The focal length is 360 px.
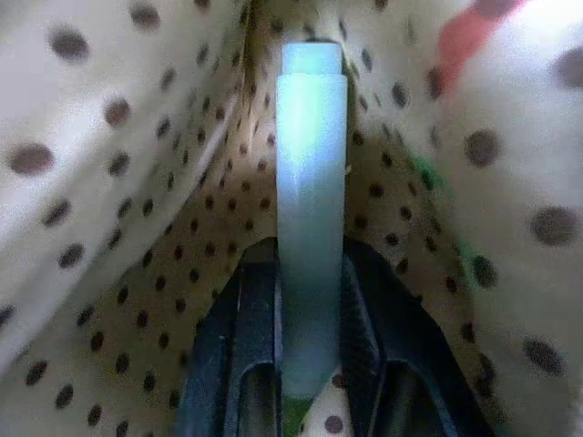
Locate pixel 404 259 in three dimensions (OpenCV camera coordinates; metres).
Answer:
(0.032, 0.011, 0.097)

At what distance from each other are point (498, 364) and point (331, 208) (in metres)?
0.04

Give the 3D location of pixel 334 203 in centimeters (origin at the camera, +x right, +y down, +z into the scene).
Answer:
(1.1, -0.4, 8.0)

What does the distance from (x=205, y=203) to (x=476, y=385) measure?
0.09 m

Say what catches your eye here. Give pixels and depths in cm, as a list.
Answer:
- pale yellow-green marker (311, 208): 7.9 cm

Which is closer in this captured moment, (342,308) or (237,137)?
(342,308)

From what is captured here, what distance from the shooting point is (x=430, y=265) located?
0.287 ft

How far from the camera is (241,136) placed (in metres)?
0.12

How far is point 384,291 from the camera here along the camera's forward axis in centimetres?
7.0

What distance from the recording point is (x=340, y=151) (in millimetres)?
79

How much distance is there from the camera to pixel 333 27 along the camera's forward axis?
8.4 centimetres

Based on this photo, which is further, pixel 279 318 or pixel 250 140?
pixel 250 140

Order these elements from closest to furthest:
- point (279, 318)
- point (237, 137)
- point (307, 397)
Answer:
point (279, 318), point (307, 397), point (237, 137)

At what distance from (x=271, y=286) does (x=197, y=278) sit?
0.05m

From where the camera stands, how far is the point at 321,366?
8.6cm

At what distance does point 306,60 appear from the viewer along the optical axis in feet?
0.26

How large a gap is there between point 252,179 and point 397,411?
86 mm

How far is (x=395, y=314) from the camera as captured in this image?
0.07 metres
